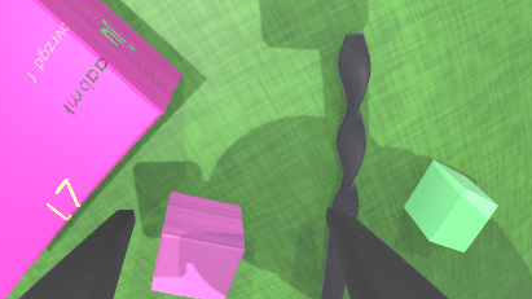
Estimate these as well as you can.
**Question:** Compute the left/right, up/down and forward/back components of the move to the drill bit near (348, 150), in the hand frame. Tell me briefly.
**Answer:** I'd say 1.9 inches to the right, 0.5 inches up and 1.0 inches forward.

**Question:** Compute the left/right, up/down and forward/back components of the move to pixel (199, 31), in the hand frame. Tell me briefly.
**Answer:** I'd say 0.4 inches to the left, 2.2 inches up and 1.3 inches forward.

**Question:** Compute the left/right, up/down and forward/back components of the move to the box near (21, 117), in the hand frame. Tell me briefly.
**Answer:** I'd say 2.3 inches to the left, 1.6 inches up and 0.6 inches back.

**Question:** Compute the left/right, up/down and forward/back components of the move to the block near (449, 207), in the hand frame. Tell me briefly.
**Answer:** I'd say 3.7 inches to the right, 0.3 inches down and 0.4 inches forward.

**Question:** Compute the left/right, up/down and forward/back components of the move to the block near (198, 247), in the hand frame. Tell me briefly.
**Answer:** I'd say 0.5 inches to the left, 0.6 inches down and 0.1 inches forward.

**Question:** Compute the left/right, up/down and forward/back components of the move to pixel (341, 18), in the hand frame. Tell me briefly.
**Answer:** I'd say 1.7 inches to the right, 2.5 inches up and 1.4 inches forward.

